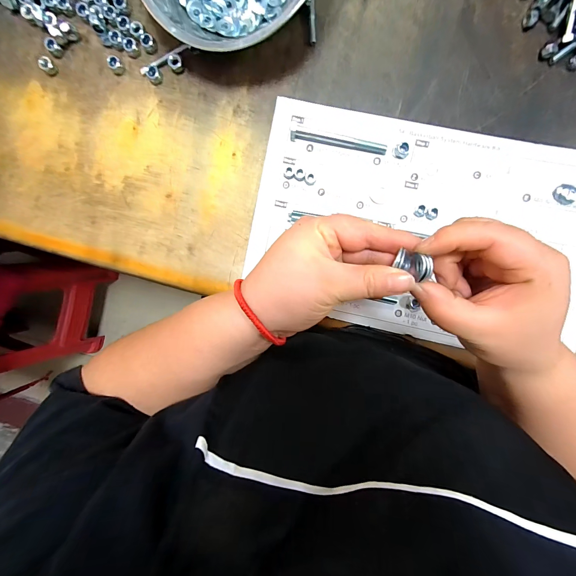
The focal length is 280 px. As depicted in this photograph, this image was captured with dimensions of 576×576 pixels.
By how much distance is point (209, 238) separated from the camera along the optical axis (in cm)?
34.9

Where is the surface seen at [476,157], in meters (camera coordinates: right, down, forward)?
(0.213, -0.147, 0.313)

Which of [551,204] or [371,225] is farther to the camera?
[551,204]

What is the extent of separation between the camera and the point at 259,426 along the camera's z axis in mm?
178

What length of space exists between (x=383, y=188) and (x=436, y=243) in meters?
0.18

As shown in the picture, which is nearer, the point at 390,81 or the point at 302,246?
the point at 302,246

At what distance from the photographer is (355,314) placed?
339 millimetres

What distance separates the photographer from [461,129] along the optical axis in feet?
1.04

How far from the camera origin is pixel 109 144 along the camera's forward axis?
34.4 cm

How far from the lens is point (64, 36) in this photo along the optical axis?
327 mm

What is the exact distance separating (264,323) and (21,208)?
1.322 ft

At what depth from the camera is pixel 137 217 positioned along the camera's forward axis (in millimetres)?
353

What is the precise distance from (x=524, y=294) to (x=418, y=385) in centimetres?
9.5

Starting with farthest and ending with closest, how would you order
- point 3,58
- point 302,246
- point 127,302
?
point 127,302
point 3,58
point 302,246

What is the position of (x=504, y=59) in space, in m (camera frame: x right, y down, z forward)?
(0.239, -0.253, 0.306)

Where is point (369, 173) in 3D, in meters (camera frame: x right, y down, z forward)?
(0.095, -0.134, 0.324)

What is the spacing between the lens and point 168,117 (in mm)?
335

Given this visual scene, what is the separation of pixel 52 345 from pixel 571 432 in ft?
3.92

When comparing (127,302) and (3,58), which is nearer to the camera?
(3,58)

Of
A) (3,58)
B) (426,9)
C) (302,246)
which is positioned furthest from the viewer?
(3,58)

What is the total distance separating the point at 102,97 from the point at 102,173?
8.9 centimetres

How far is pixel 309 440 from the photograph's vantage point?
17.5cm

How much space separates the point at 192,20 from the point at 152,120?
0.375ft
